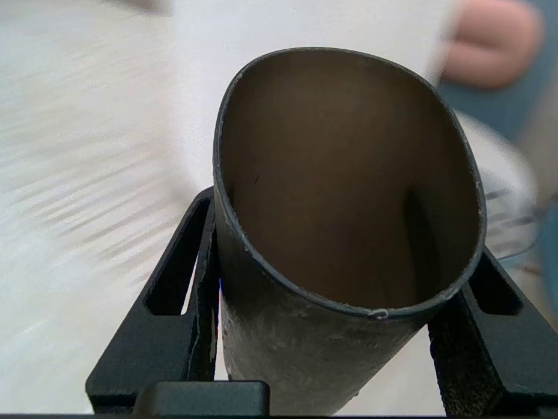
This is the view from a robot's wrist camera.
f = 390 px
Q1. Which has the larger depth value, the point at (x=412, y=244) or the point at (x=74, y=70)? Tell me briefly.
A1. The point at (x=74, y=70).

Q2. ok so the point at (x=264, y=137) and the point at (x=477, y=15), which one is further away from the camera in this shot
Tell me briefly.
A2. The point at (x=477, y=15), it's more distant.

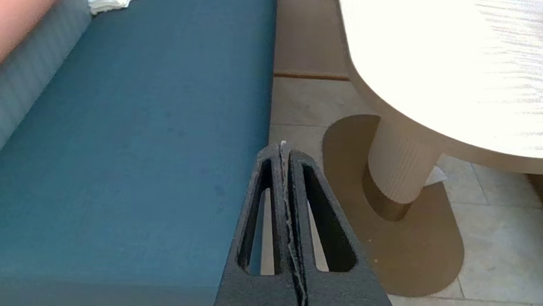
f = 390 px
Q3. Which has the larger depth value, the point at (x=93, y=108) or the point at (x=196, y=2)? Tell me briefly.
A3. The point at (x=196, y=2).

Q4. ok so the point at (x=169, y=99) and the point at (x=389, y=86), which one is further away from the camera in this shot
Tell me briefly.
A4. The point at (x=169, y=99), it's more distant.

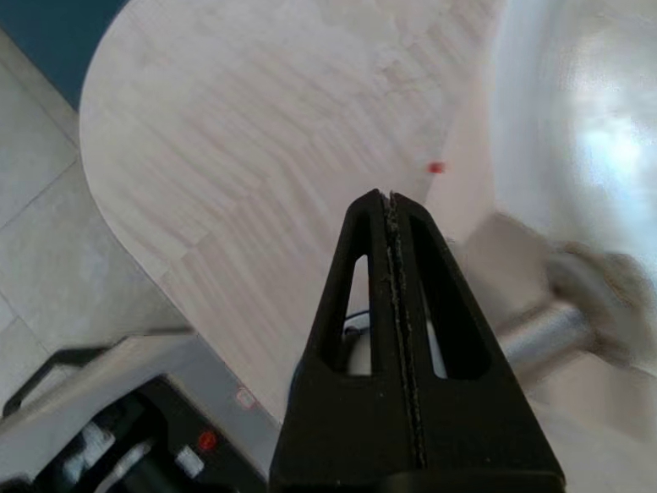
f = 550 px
Q5. Which has the larger depth value, the point at (x=220, y=90) or the point at (x=76, y=329)? Tell me briefly.
A5. The point at (x=76, y=329).

Q6. ok so the point at (x=329, y=30) and the point at (x=5, y=132), which one is further away from the camera in this shot
Tell me briefly.
A6. The point at (x=5, y=132), it's more distant.

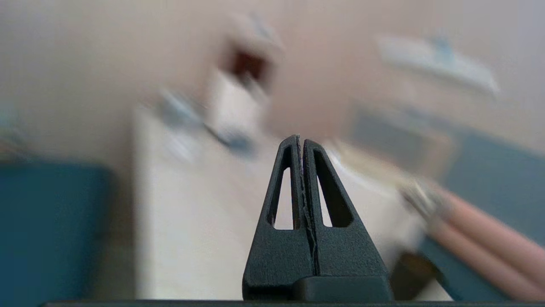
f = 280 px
Q7. Which has the larger depth value, the point at (x=47, y=48) or the point at (x=156, y=104)? Tell me briefly.
A7. The point at (x=156, y=104).

